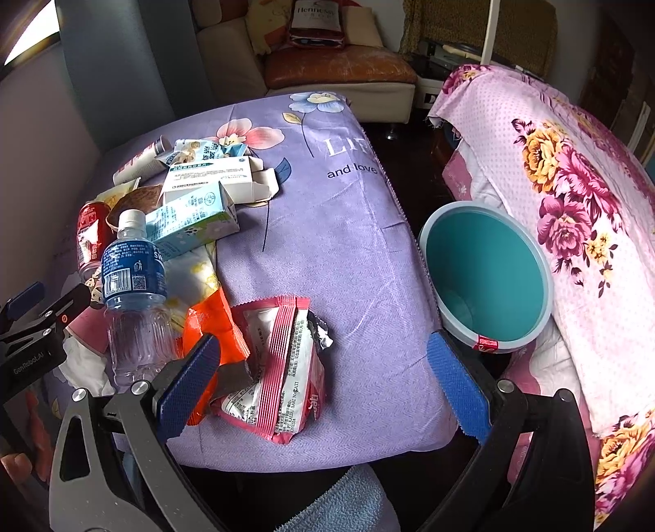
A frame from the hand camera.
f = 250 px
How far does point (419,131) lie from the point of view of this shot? That's 46.3 in.
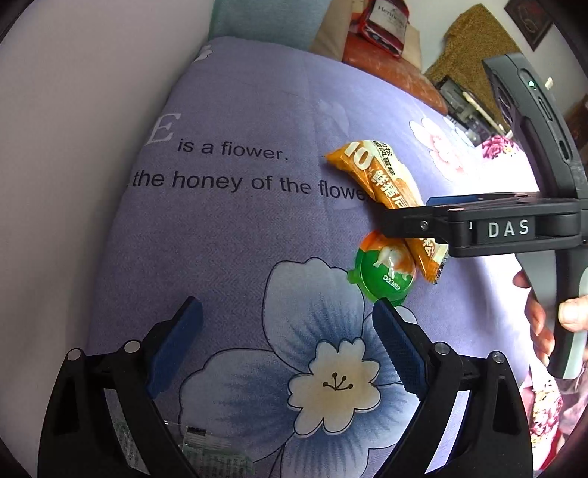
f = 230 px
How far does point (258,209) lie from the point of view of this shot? That's 5.9 in.
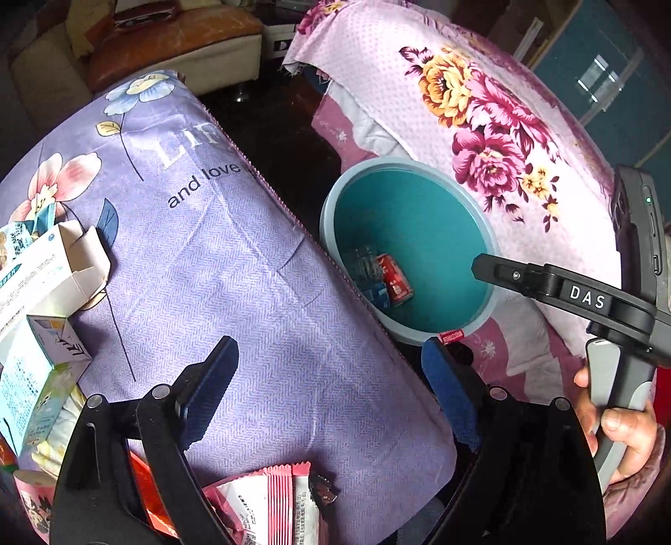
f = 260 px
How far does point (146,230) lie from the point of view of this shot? That's 6.1 in.
